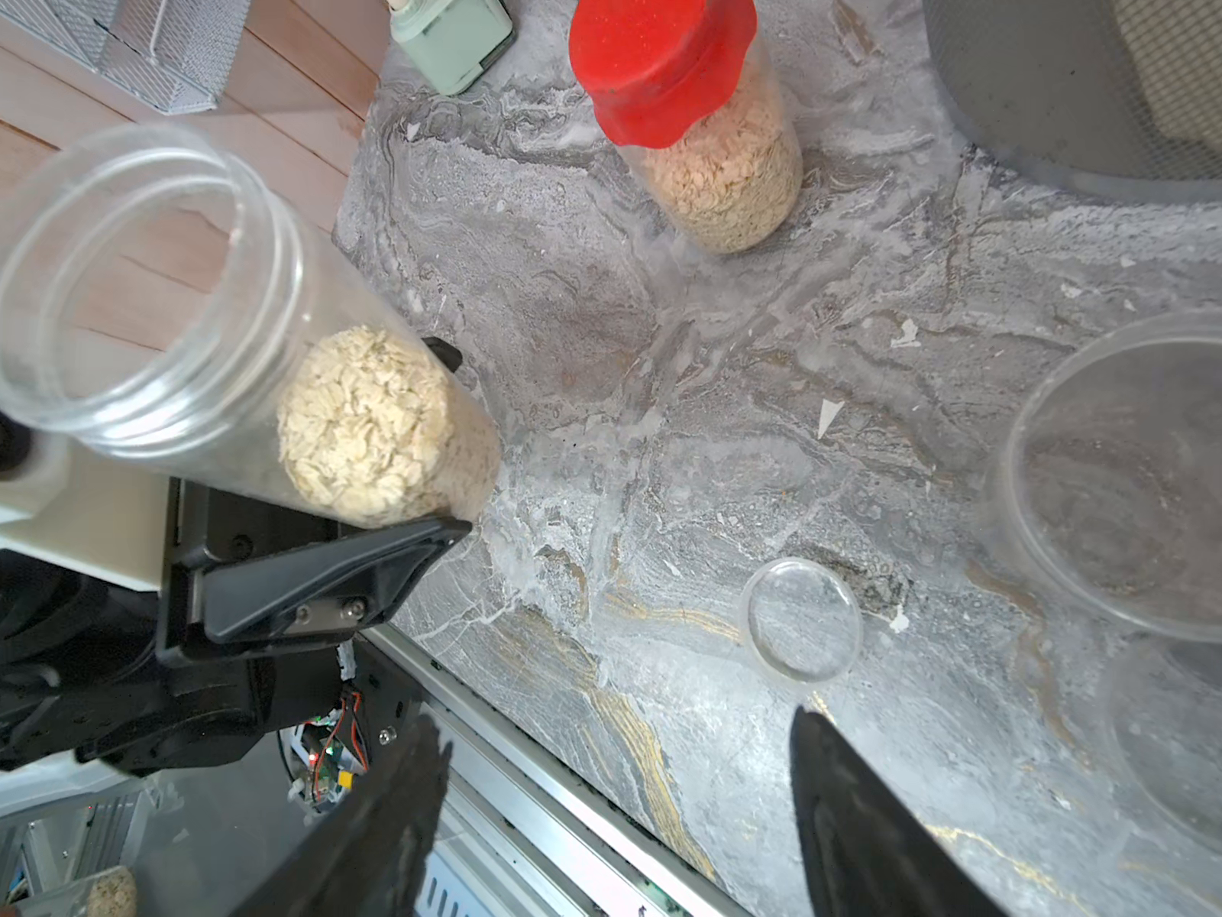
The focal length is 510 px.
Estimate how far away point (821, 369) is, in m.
0.26
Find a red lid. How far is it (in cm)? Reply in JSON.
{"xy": [658, 55], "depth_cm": 18.3}
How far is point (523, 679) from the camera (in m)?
0.33
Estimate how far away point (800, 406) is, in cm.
26.7
